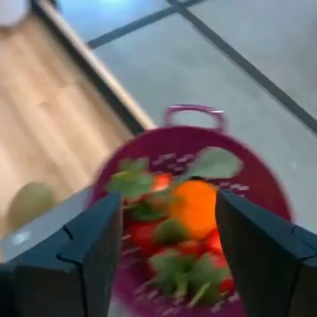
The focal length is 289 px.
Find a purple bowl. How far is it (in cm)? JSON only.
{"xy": [255, 188], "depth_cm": 23.7}
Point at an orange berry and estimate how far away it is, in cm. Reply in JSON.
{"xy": [195, 204], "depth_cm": 21.0}
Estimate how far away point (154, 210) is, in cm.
23.1
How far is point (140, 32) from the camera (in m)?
1.830
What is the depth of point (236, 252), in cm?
8.9
